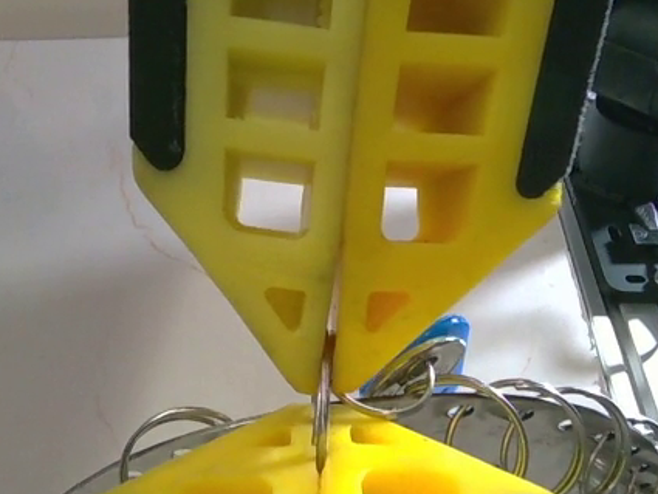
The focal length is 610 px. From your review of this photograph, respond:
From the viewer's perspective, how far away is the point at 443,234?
0.07m

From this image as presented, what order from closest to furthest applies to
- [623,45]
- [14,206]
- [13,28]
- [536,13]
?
[536,13], [623,45], [14,206], [13,28]

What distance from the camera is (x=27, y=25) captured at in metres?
0.69

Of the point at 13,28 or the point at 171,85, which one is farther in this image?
the point at 13,28

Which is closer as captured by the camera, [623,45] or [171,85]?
[171,85]

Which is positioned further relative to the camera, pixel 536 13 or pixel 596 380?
pixel 596 380

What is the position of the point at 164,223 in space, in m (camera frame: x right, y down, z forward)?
(-0.113, -0.016, 0.416)

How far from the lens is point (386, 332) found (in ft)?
0.25

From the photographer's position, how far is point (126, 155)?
1.551ft

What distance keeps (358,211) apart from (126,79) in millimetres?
537

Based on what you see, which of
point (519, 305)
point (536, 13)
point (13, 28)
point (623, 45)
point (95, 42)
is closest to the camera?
point (536, 13)

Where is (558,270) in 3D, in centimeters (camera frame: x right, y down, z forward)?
(13.8, 1.4, 37.2)

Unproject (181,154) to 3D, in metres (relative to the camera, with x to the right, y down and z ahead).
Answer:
(-0.016, -0.010, 0.067)

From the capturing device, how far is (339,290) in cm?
7.5

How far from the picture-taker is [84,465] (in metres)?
0.30

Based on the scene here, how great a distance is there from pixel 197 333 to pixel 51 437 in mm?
91

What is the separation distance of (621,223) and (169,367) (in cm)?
28.6

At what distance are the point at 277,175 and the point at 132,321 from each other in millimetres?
313

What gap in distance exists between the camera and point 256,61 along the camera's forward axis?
0.215 ft

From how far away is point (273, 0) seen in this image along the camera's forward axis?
7.0cm

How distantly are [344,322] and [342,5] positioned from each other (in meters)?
0.04

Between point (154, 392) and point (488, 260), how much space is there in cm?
28.9

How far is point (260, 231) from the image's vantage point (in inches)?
2.85
